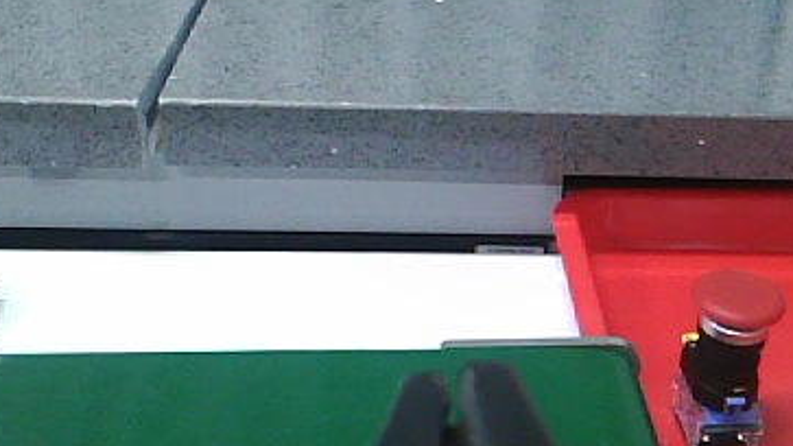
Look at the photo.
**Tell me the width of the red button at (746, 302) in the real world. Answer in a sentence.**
The real-world width of the red button at (746, 302) is close to 3.6 cm.

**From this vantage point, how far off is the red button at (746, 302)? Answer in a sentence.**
Seen from the camera, the red button at (746, 302) lies at a depth of 45.2 cm.

